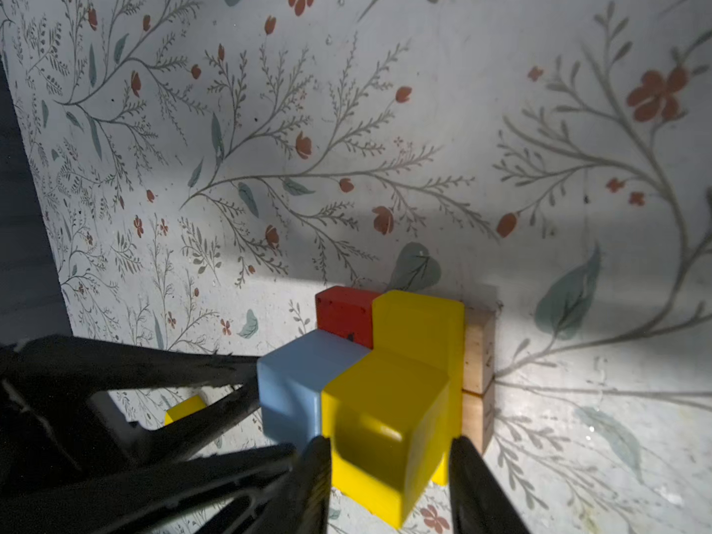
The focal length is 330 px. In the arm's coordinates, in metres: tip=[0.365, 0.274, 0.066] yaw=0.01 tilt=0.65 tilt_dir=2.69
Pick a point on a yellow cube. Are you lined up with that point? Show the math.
Yellow cube: pixel (384, 411)
Going straight down, the gripper lands at: (387, 454)
Gap right in the image ≈ 0.001 m
Gap up in the image ≈ 0.014 m
Image right, in the arm's axes = (cos(yaw), sin(yaw)) = (cos(0.01), sin(0.01)) = (1.000, 0.010)
Image up, in the arm's axes = (-sin(yaw), cos(yaw)) = (-0.010, 1.000)
Move = gap right * image right + gap up * image up = 0.001 * (1.000, 0.010) + 0.014 * (-0.010, 1.000) = (0.001, 0.014) m
New position = tip + move = (0.365, 0.274) + (0.001, 0.014) = (0.366, 0.288) m
Length of the move = sqrt(0.001^2 + 0.014^2) = 0.014 m
Lined up (within 0.02 m)? 0.014 < 0.02, so yes
